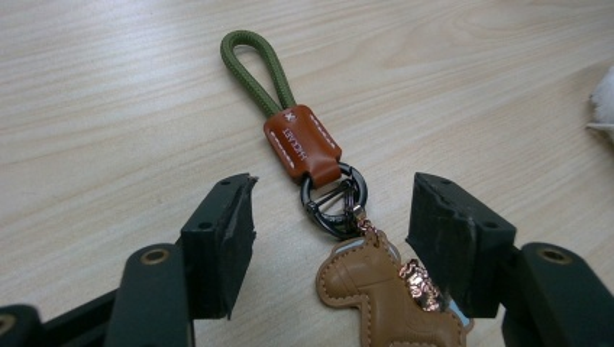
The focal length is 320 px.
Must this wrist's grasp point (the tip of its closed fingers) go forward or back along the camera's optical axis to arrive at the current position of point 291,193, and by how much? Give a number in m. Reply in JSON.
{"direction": "forward", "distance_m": 0.022}

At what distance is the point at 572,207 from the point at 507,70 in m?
0.096

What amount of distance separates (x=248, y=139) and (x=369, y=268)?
7.9 cm

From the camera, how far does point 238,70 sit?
0.528 feet

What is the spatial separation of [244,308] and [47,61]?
0.161 m

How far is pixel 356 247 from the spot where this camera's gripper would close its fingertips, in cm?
2.3

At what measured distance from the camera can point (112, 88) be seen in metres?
0.155

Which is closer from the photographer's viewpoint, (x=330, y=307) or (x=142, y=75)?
(x=330, y=307)

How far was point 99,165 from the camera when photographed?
13.2cm

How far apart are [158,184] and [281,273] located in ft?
0.208

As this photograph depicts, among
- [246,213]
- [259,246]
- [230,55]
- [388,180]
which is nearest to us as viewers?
[246,213]

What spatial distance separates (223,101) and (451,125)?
0.119 meters

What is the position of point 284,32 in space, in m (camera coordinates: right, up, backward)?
(-0.014, 0.087, -0.193)

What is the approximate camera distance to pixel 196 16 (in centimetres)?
19.2

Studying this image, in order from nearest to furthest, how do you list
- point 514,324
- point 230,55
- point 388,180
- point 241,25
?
point 514,324, point 388,180, point 230,55, point 241,25

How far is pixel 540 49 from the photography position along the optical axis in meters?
0.213

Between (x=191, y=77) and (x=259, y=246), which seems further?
(x=191, y=77)

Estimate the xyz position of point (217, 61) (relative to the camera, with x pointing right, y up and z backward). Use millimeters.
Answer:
(-49, 62, -173)

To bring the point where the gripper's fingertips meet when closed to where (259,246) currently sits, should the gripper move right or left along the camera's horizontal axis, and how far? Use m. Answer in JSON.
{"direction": "left", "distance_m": 0.028}

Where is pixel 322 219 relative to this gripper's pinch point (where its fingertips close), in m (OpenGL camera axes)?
(-0.004, -0.010, -0.009)

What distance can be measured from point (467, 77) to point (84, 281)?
0.704ft

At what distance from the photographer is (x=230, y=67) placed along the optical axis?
16.3cm

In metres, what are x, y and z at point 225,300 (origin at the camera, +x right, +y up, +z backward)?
(-0.019, -0.029, -0.071)

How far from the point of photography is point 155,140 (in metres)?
0.142

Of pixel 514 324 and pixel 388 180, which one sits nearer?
pixel 514 324

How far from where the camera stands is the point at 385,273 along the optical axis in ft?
0.375

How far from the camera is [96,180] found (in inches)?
5.07
